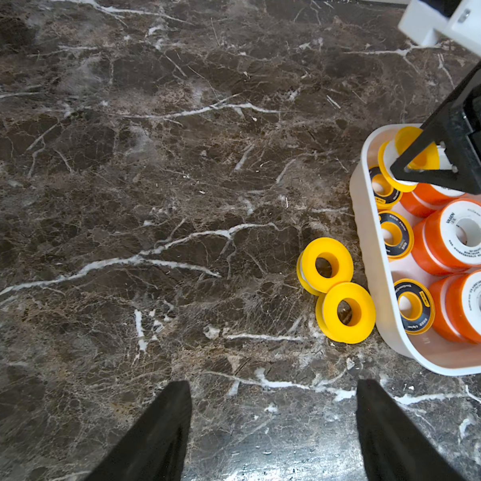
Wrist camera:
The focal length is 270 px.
**Question:** Which side of the fingers is the plain yellow spool seen at (324,247) on, and how far over?
Options: 2 in left | 2 in right
**Answer:** 2 in right

**Question:** What's the sideways correction so the jaws line up with the white storage box seen at (449,358)?
Options: 7 in left | 7 in right
**Answer:** 7 in right

**Question:** find the forward offset of the white storage box seen at (449,358) from the fingertips along the gripper's pointing direction
Options: 24 in | 11 in | 2 in | 5 in
**Answer:** 5 in

